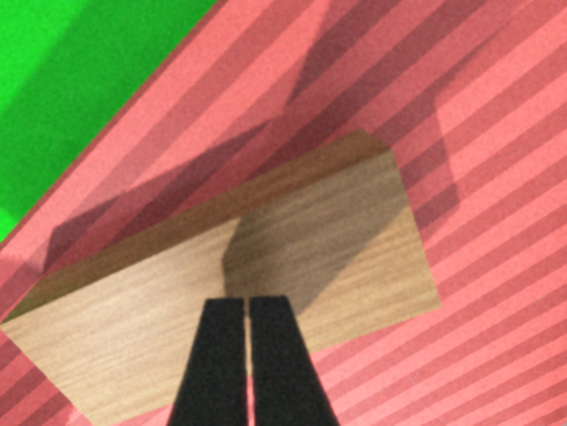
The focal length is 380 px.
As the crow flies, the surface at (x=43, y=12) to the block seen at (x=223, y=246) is thirty-four inches.
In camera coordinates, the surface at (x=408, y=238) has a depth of four inches.
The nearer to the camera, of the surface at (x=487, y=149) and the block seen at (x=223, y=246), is the block seen at (x=223, y=246).
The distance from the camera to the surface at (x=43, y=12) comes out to twenty-eight inches.
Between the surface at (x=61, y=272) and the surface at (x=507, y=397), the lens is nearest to the surface at (x=61, y=272).
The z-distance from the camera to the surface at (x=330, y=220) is four inches.
